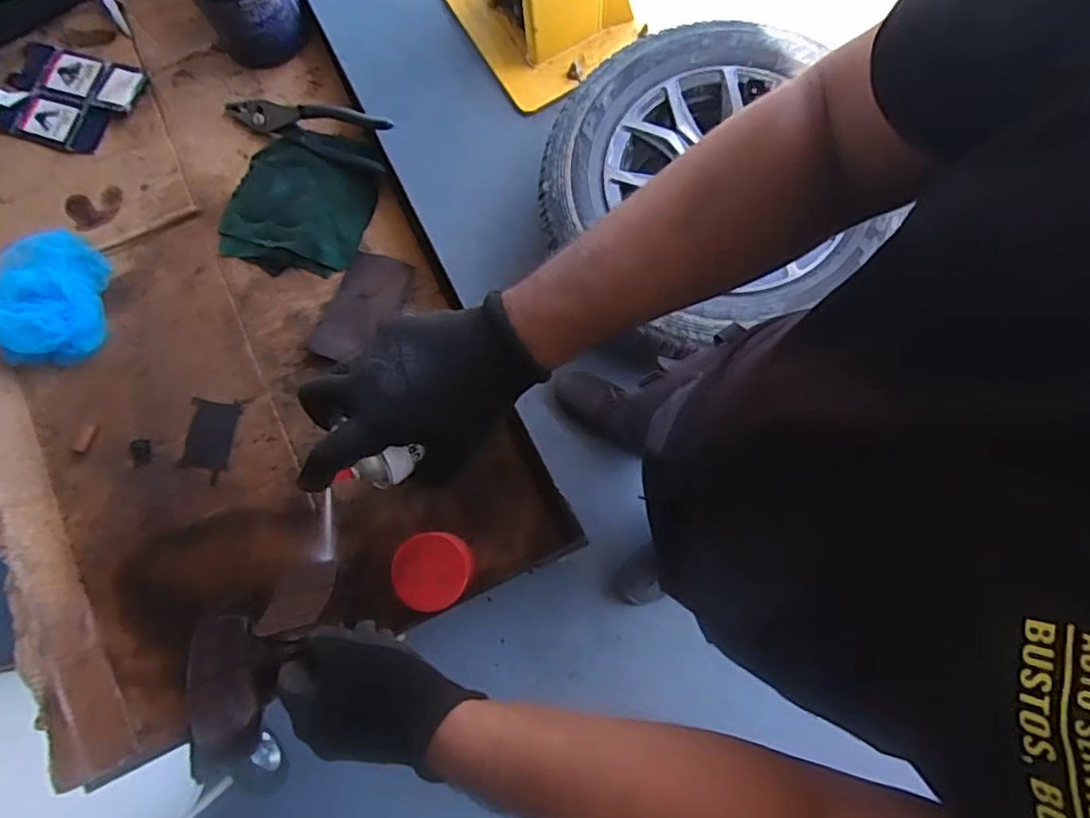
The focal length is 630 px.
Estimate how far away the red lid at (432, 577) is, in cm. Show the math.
Edge pixels: (390, 571), (474, 571)
True size ≈ 7.3 cm
Apparent size = 474 - 390 = 84 px
Distance = focal length * true size / apparent size = 630 * 7.3 / 84 = 54.8 cm
